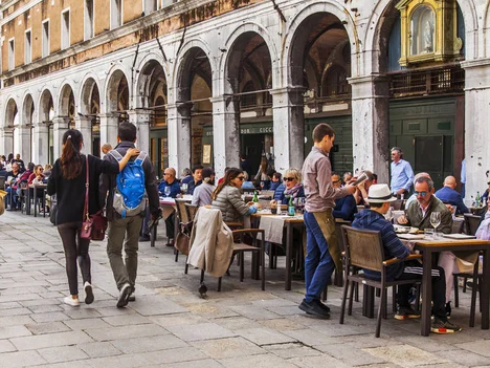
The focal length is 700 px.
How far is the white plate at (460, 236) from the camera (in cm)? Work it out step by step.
Edges: (442, 236), (475, 237)
Real size ~ 29.9 cm
Size in the image = sqrt((475 - 442)**2 + (237 - 236)**2) = 33 px
Distance = focal length * real size / size in the image = 700 * 29.9 / 33 = 634.2 cm
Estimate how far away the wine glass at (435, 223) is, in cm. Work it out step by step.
Edges: (435, 211), (435, 232)
Real size ~ 19.9 cm
Size in the image = 232 - 211 = 21 px
Distance = focal length * real size / size in the image = 700 * 19.9 / 21 = 663.3 cm
